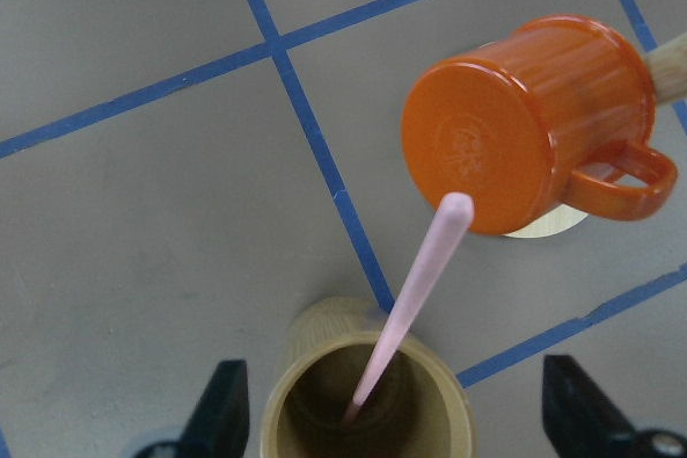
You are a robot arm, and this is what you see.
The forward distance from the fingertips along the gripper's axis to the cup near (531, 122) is 1.8 centimetres.
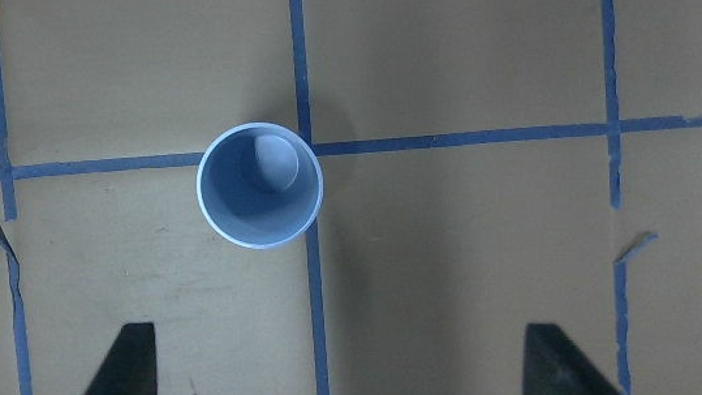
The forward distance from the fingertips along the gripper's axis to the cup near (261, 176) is 31.8 centimetres.
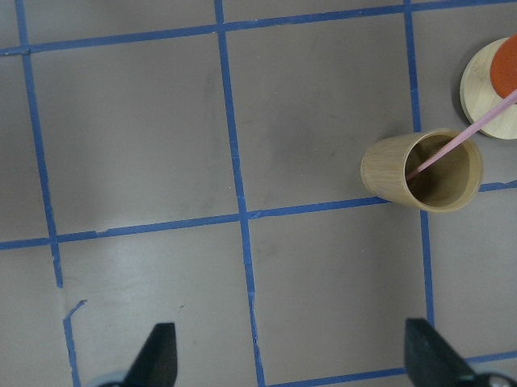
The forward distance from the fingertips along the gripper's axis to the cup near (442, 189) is 26.1 centimetres.
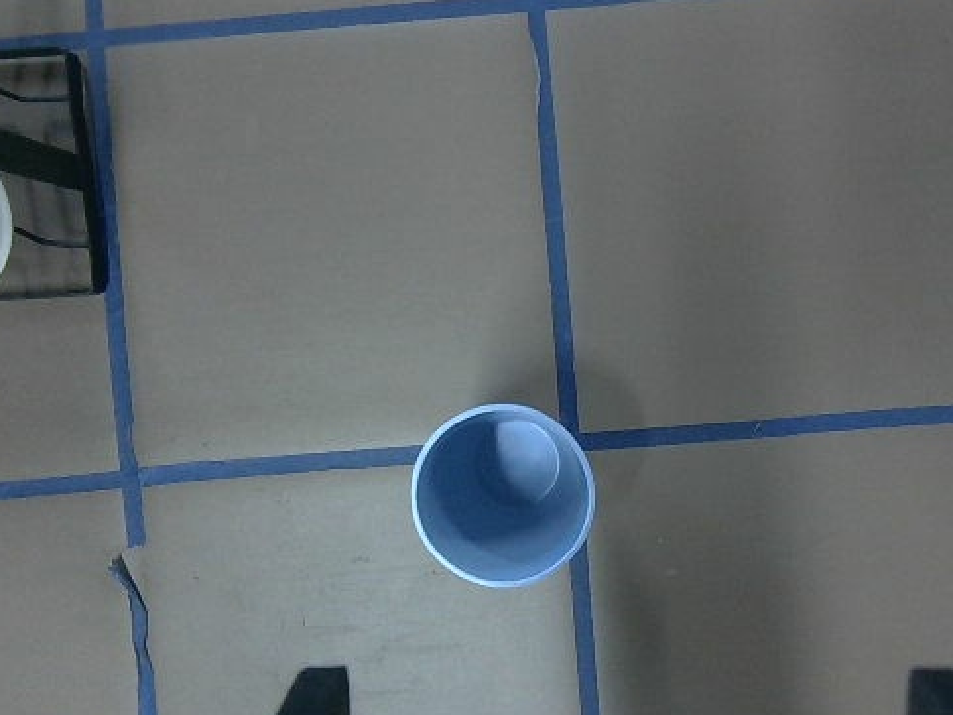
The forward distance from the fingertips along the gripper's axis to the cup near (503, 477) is 33.1 centimetres.
